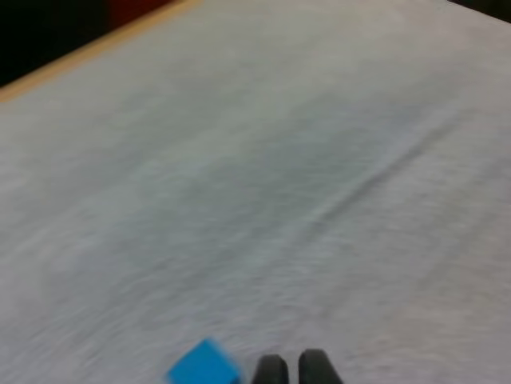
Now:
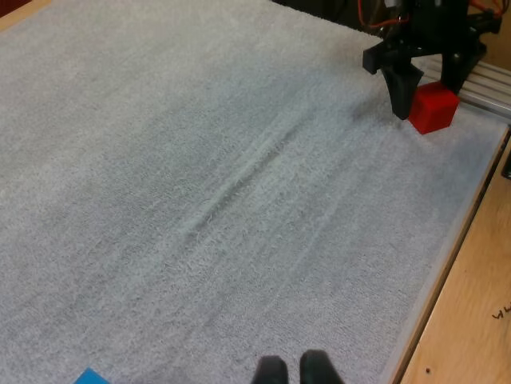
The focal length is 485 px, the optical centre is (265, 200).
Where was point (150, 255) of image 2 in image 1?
[275, 238]
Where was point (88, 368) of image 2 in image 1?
[205, 338]
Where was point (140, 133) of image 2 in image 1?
[281, 121]
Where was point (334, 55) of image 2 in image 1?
[496, 55]
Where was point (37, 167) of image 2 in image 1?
[183, 144]
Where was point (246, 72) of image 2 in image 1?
[395, 68]
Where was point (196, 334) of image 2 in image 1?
[312, 323]
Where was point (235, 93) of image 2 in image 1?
[380, 88]
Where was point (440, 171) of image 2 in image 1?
out of view
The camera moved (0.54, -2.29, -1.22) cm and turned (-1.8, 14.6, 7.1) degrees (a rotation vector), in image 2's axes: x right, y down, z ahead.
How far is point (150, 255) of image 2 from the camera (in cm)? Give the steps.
Same point in image 1: (275, 238)
Lens distortion: small
With the camera's turn undone = (275, 238) rotated by (1.8, -14.6, -7.1) degrees = (154, 230)
Shift in y = 230 - 255 = -25 px
Pixels from centre = 230 - 200 = 30 px
Depth = (focal length * move down - pixels from centre * move ahead) / shift = (485 * (-2.29) - 30 * (-1.22)) / (-25) = (-1110.65 - (-36.6)) / (-25) = -1074.05 / (-25) = 43.0 cm
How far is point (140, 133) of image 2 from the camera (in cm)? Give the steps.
Same point in image 1: (281, 121)
Lens distortion: small
With the camera's turn undone = (281, 121) rotated by (1.8, -14.6, -7.1) degrees = (144, 109)
Shift in y = 109 - 133 = -24 px
Pixels from centre = 109 - 200 = -91 px
Depth = (focal length * move down - pixels from centre * move ahead) / shift = (485 * (-2.29) - (-91) * (-1.22)) / (-24) = (-1110.65 - 111.02) / (-24) = -1221.67 / (-24) = 50.9 cm
